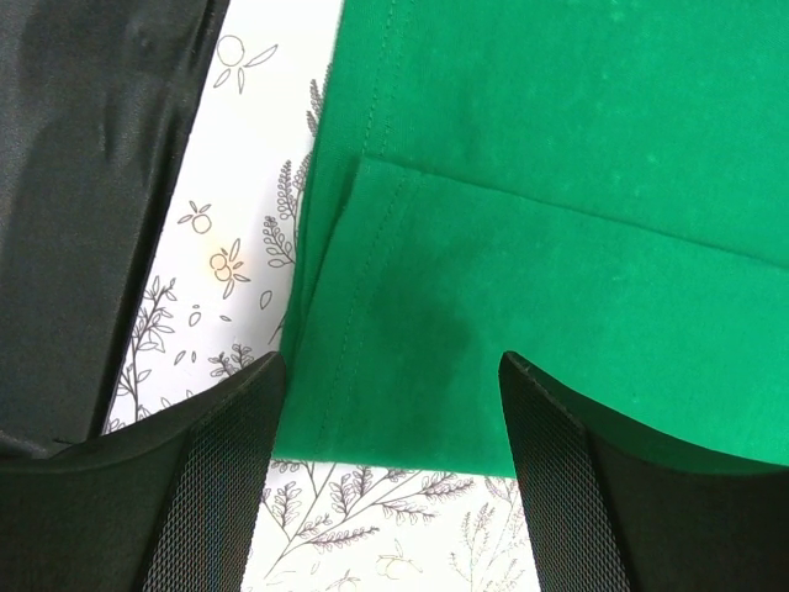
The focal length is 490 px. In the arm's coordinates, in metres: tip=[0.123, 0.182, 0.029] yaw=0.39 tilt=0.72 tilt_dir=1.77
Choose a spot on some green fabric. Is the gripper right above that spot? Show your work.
Green fabric: pixel (634, 114)
Going straight down, the gripper lands at: (385, 354)
Error right in the image ≈ 0.085 m
Error up in the image ≈ 0.078 m
Image right, in the arm's axes = (cos(yaw), sin(yaw)) = (cos(0.39), sin(0.39)) = (0.925, 0.380)
Image up, in the arm's axes = (-sin(yaw), cos(yaw)) = (-0.380, 0.925)
Move = error right · image right + error up · image up = 0.085 · (0.925, 0.380) + 0.078 · (-0.380, 0.925) = (0.049, 0.104) m
Goal = tip + move = (0.123, 0.182) + (0.049, 0.104) = (0.172, 0.286) m
Distance to move = √(0.049² + 0.104²) = 0.115 m
Lined up (within 0.02 m)? 0.115 ≥ 0.02, so no
